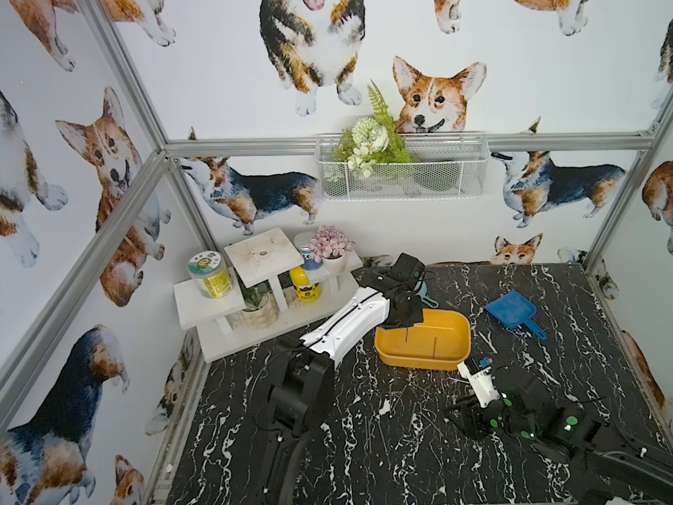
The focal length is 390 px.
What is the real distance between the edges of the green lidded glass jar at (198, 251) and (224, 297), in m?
0.125
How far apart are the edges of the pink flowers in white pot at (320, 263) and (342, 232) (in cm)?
9.4
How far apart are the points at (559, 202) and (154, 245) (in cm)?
106.7
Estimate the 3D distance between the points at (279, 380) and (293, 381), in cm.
2.5
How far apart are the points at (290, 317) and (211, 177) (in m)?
0.422
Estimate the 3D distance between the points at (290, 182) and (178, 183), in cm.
28.0
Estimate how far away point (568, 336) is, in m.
1.070
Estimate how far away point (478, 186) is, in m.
0.973
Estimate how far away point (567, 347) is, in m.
1.048
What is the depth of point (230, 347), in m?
1.036
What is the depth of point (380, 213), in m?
1.126
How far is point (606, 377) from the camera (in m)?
0.990
